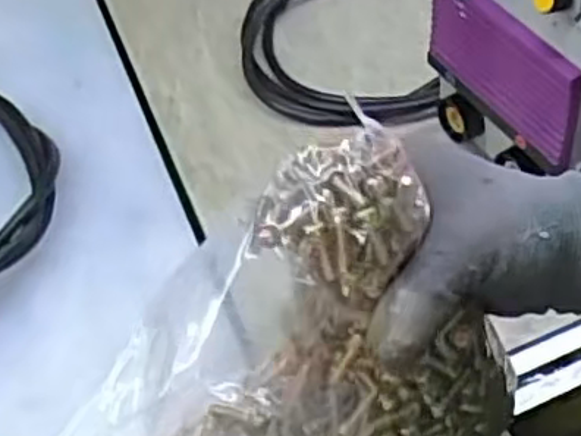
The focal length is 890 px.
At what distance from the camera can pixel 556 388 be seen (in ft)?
1.812

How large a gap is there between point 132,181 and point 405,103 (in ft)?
0.716

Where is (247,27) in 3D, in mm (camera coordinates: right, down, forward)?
(-34, -170, 811)

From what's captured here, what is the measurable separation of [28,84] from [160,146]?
16.0 centimetres

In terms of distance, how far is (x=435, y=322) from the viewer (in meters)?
0.327

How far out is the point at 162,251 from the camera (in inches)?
26.65

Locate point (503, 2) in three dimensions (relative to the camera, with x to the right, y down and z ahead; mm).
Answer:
(141, -144, 571)

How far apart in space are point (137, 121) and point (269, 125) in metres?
0.104

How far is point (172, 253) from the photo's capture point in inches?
26.53

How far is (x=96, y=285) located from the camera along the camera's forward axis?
0.670 metres

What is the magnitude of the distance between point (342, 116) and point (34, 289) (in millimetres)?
256

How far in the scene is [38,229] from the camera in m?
0.668

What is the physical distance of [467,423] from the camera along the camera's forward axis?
1.190 feet

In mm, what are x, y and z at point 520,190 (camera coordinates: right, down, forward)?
(93, -11, 349)

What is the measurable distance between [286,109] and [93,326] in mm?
226

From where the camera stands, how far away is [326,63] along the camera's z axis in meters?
0.773

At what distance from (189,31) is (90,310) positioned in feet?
0.966

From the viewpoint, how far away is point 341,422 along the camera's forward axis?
1.160ft
